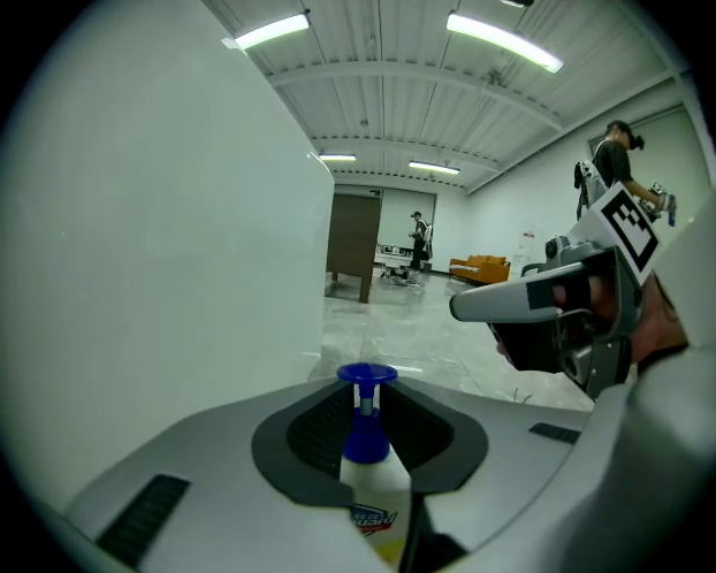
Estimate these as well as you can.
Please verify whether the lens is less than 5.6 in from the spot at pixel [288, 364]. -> no
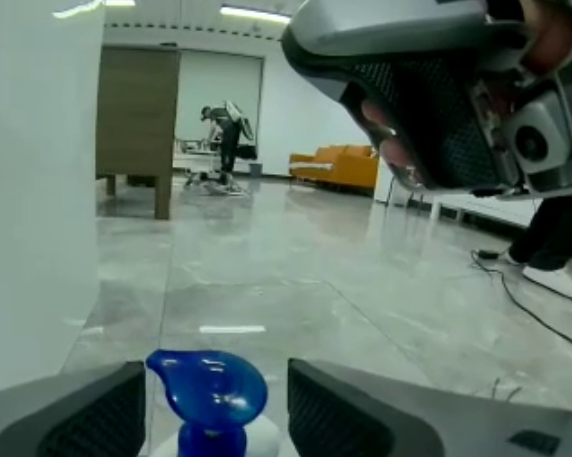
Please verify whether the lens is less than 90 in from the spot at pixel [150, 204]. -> yes
